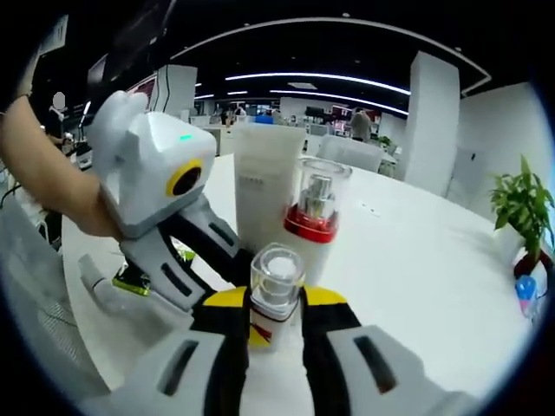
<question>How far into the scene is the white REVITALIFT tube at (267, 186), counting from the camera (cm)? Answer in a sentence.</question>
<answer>The white REVITALIFT tube at (267, 186) appears at a camera distance of 13.6 centimeters.</answer>
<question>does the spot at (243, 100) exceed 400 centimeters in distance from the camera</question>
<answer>Yes</answer>
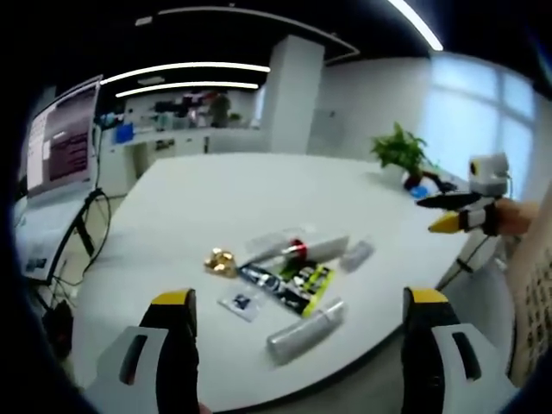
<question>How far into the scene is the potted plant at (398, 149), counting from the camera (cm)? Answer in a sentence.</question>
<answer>The potted plant at (398, 149) appears at a camera distance of 90.2 centimeters.</answer>
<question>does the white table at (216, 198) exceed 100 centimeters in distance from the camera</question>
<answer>No</answer>
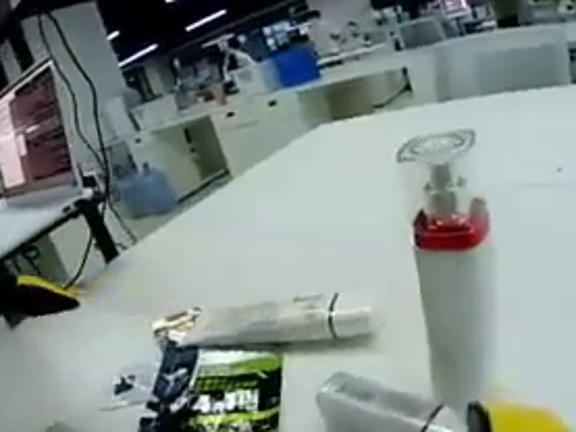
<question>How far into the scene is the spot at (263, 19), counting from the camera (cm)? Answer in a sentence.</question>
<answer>The spot at (263, 19) appears at a camera distance of 531.0 centimeters.</answer>
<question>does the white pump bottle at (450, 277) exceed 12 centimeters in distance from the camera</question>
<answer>Yes</answer>
